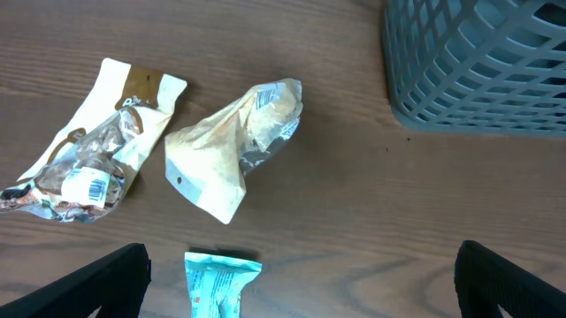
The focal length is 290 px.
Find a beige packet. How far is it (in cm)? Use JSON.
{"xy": [217, 148], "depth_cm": 31.6}
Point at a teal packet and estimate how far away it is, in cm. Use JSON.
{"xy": [218, 274], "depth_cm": 29.3}
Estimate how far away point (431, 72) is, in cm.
29.8
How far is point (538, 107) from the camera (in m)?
0.317
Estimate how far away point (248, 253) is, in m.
0.341
